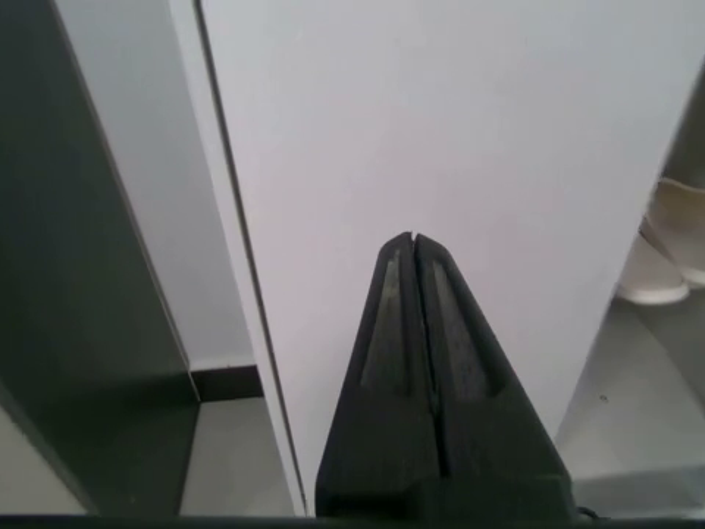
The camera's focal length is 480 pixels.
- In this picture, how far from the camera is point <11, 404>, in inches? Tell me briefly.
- The depth of point <11, 404> is 13.6 in.
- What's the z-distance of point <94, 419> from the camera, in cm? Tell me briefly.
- The depth of point <94, 419> is 44.9 cm.
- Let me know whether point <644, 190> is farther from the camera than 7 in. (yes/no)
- Yes.
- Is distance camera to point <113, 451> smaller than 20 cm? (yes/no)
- No.
